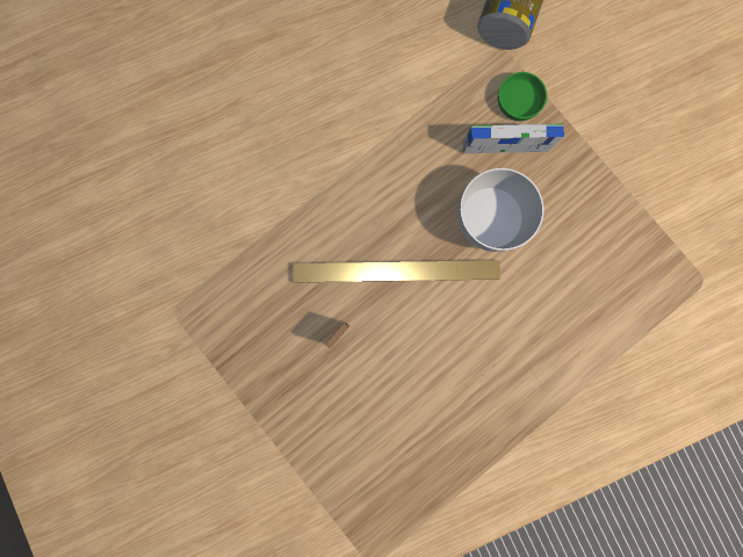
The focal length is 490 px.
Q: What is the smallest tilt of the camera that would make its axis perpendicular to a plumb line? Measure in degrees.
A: 85 degrees
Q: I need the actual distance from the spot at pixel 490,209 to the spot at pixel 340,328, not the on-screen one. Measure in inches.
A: 10.5 inches
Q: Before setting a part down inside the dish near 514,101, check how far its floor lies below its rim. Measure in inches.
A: 0.6 inches
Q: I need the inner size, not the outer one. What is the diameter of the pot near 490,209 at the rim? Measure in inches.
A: 4.0 inches
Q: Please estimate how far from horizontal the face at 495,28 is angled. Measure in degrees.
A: 90 degrees
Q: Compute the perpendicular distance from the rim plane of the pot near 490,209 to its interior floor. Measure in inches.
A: 2.2 inches
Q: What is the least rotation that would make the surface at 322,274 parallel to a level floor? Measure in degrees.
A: 0 degrees
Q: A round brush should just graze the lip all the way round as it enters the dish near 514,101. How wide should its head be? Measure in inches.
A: 2.5 inches
